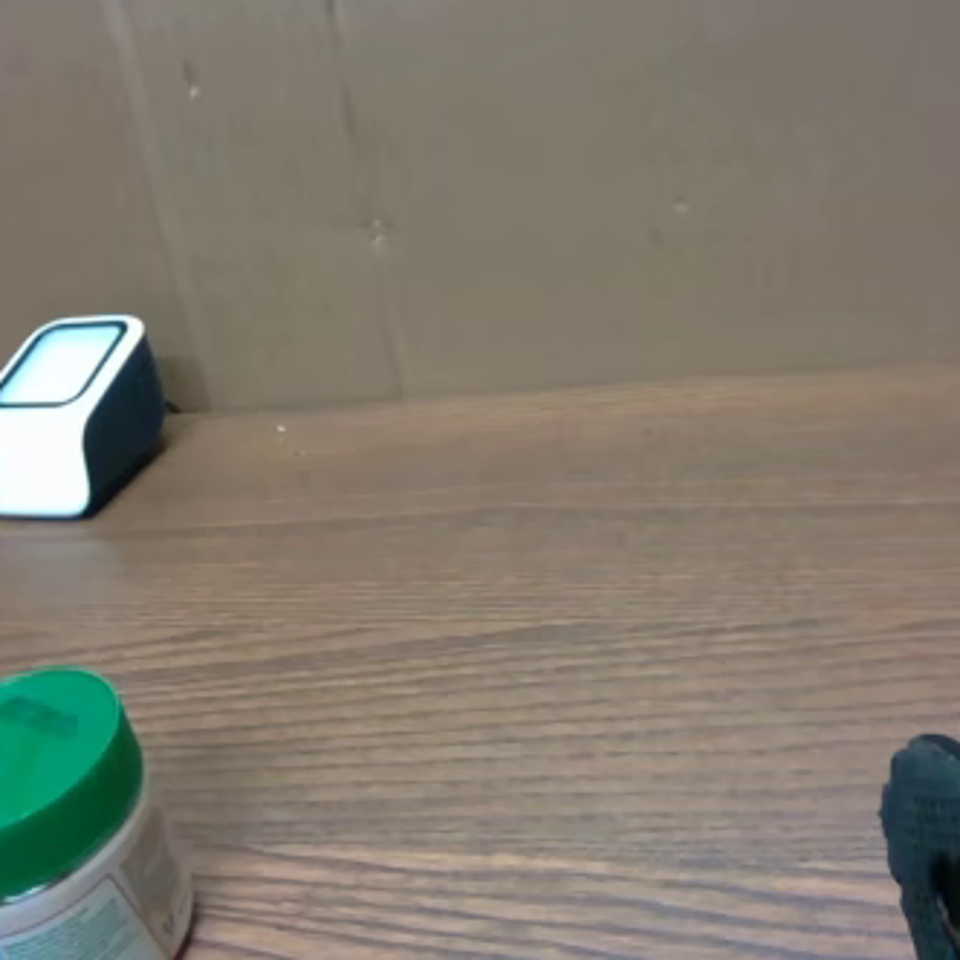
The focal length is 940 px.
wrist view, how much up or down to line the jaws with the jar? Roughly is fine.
14 cm down relative to the gripper axis.
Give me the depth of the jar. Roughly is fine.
Roughly 24 cm.
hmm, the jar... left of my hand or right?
I'm going with left.
